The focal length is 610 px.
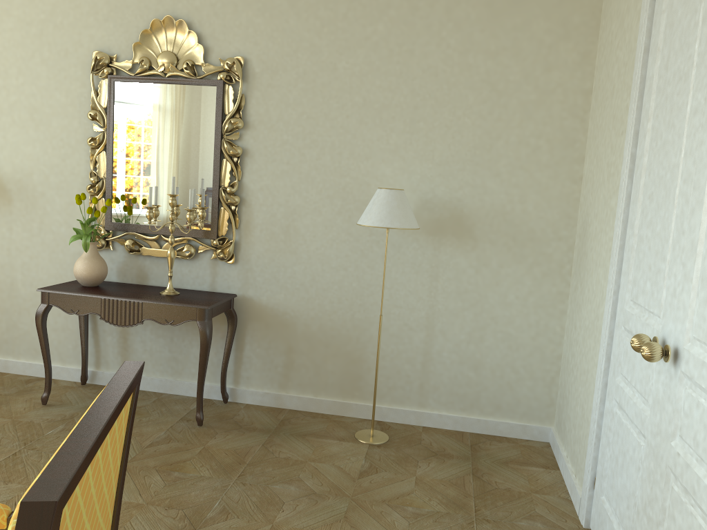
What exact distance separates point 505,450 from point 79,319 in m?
3.02

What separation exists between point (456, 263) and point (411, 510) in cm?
158

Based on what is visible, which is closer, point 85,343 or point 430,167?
point 430,167

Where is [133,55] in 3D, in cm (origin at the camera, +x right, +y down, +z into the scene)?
(-147, -140, 410)

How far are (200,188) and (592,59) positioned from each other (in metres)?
2.61

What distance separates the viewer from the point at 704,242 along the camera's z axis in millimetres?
1921

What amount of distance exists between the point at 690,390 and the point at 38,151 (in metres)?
4.25

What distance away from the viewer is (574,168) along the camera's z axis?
3.76 meters

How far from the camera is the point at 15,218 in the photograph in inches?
174

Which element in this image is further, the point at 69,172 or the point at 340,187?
the point at 69,172

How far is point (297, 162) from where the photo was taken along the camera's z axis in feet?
13.2

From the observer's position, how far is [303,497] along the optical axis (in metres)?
3.03

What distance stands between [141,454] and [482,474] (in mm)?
1898

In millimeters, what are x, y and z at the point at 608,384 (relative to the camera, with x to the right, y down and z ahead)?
(1174, 548, 2817)

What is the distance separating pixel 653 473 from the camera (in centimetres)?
215

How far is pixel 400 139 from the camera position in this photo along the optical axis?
3912 millimetres

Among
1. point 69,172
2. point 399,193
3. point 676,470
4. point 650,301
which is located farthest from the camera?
point 69,172

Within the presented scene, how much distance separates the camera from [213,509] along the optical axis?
2869mm

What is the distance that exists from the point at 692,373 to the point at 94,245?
3.51 meters

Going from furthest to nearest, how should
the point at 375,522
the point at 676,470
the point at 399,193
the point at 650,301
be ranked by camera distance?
the point at 399,193 > the point at 375,522 > the point at 650,301 > the point at 676,470

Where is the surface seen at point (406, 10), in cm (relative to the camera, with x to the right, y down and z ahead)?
(33, -159, 382)

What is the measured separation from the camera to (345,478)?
327cm

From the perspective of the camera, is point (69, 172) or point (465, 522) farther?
point (69, 172)
